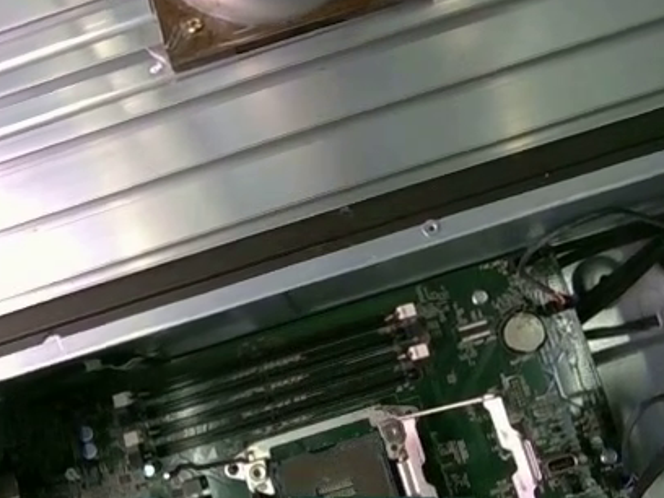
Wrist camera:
Where would the coin battery at x=523, y=334 land, bottom or top, once the image is given a quarter-turn counterclockwise? top
Gust hitting the coin battery at x=523, y=334 on its centre-facing side: would it move right or left in the photo? right
